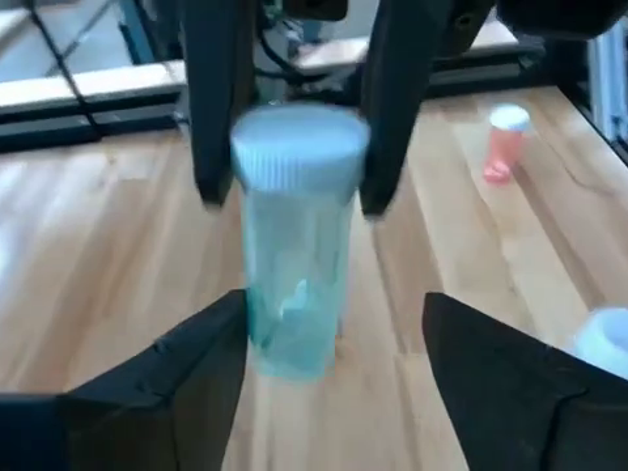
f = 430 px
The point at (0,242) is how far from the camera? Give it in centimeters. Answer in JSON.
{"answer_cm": 40.0}

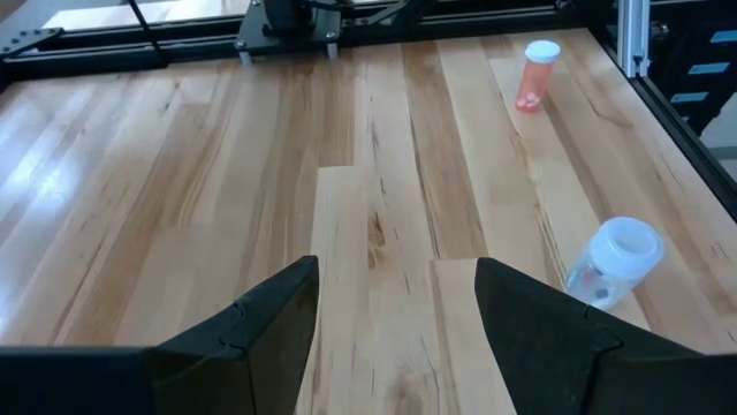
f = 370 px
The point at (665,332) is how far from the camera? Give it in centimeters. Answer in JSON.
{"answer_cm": 23.6}

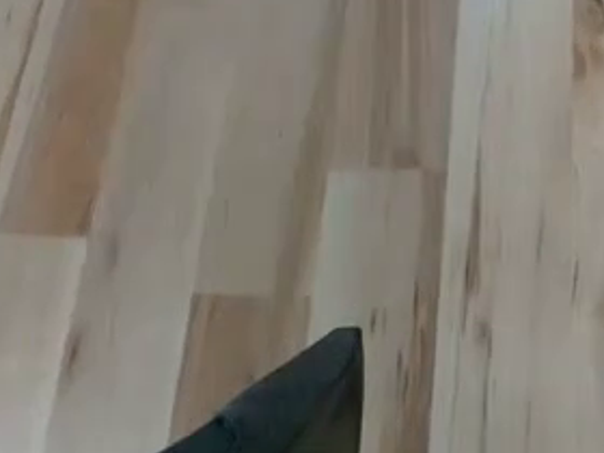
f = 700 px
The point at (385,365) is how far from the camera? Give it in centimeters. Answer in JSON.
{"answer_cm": 23.9}

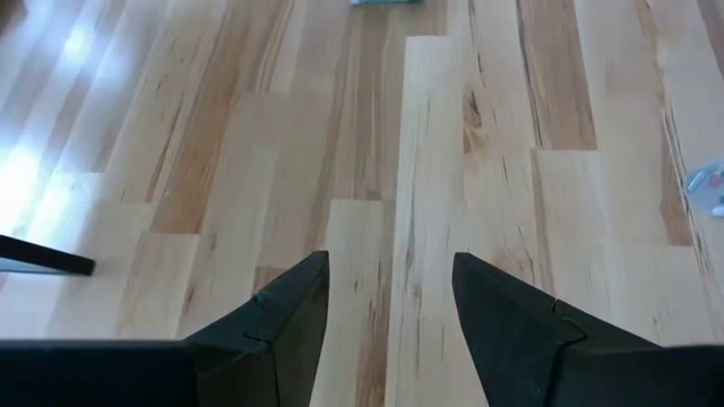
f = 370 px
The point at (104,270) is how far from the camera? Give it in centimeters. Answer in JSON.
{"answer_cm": 25.5}

